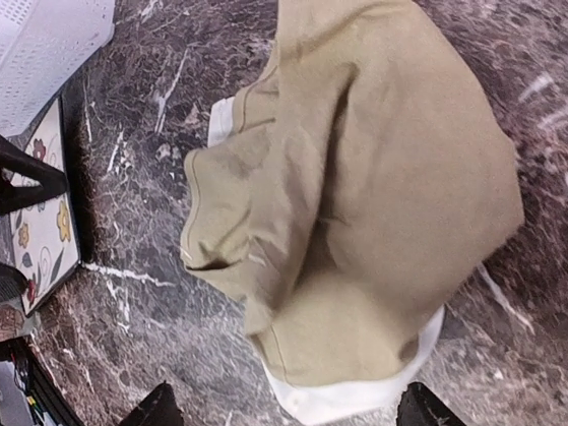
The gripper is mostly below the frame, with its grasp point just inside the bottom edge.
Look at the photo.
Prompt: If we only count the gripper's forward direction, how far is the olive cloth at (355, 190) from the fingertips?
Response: 3 in

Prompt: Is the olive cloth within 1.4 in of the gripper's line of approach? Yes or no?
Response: no

